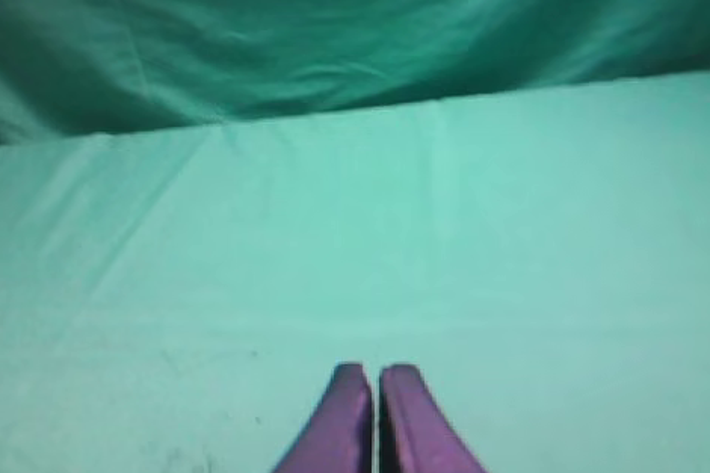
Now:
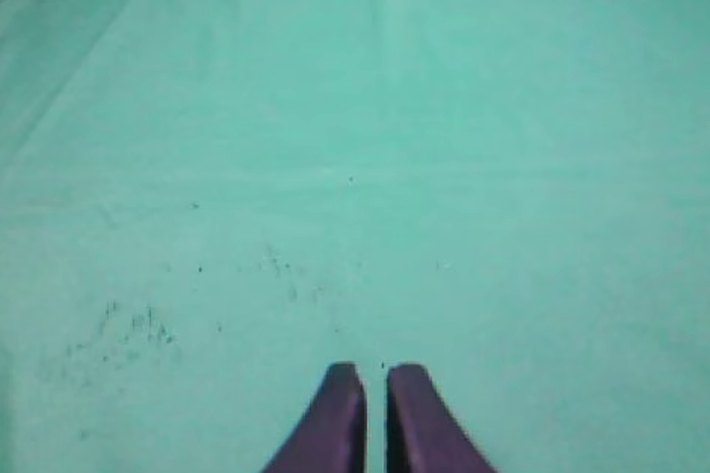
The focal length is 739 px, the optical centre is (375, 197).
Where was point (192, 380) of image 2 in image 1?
out of view
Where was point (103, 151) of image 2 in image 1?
[169, 296]
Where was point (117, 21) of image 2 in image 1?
[184, 168]
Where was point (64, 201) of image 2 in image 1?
[131, 345]
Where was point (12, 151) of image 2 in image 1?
[85, 293]
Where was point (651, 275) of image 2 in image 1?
[696, 446]
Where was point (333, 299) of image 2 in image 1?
hidden
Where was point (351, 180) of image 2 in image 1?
[401, 333]
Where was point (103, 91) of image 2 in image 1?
[170, 235]
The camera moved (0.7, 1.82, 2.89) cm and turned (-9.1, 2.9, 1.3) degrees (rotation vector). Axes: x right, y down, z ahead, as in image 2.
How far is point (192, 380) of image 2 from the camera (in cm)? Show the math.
In image 1: out of view, so can't triangulate
Depth: about 30.1 cm
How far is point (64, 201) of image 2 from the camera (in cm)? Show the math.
In image 1: (131, 345)
Lens distortion: small
With the camera's turn undone = (131, 345) rotated by (9.1, -2.9, -1.3) degrees = (96, 233)
Disparity in x = 96 - 64 = 32 px
Pixels from centre = 96 - 375 = -279 px
Depth = (focal length * move right - pixels from centre * move ahead) / disparity = (739 * 0.7 - (-279) * 2.89) / 32 = (517.3 - (-806.31)) / 32 = 1323.61 / 32 = 41.4 cm
